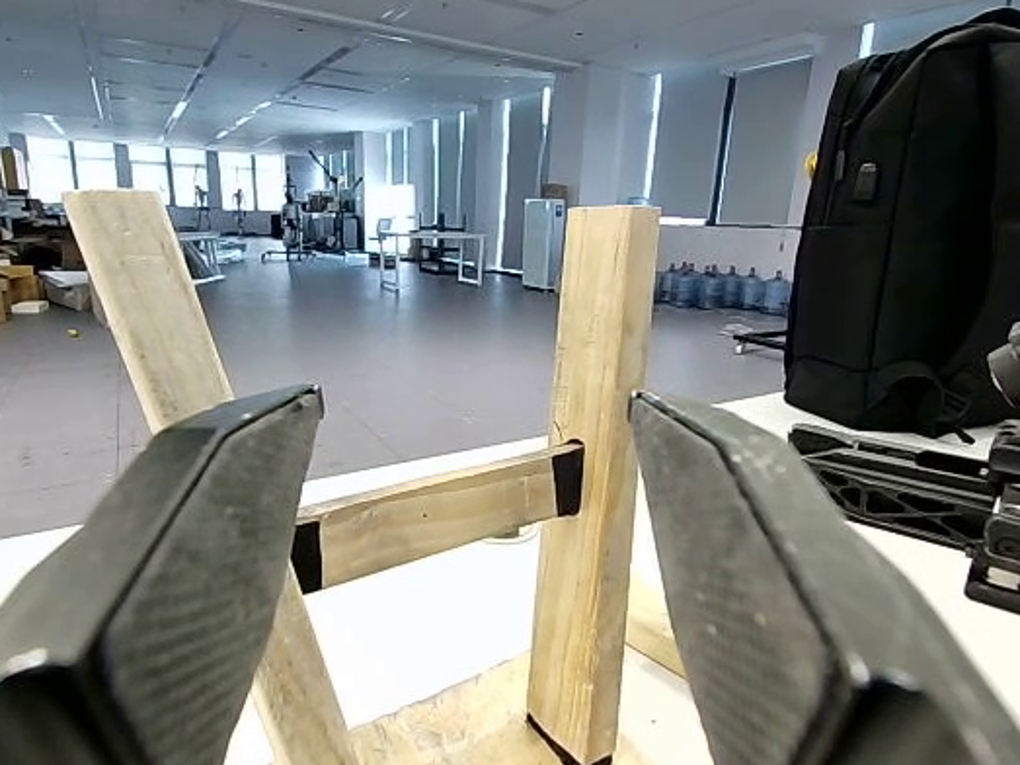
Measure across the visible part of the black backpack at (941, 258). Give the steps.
Real size: about 41.1 cm
Endpoints: (925, 434), (964, 24)
Size in pixels = sqrt((964 - 925)^2 + (434 - 24)^2) = 412 px
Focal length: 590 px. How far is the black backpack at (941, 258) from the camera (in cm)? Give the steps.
Distance = focal length * real size / size in pixels = 590 * 41.1 / 412 = 58.9 cm
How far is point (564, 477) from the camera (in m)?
0.224
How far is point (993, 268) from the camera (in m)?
0.585
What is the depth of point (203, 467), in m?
0.068
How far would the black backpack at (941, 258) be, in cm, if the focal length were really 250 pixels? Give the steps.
Distance = focal length * real size / size in pixels = 250 * 41.1 / 412 = 24.9 cm
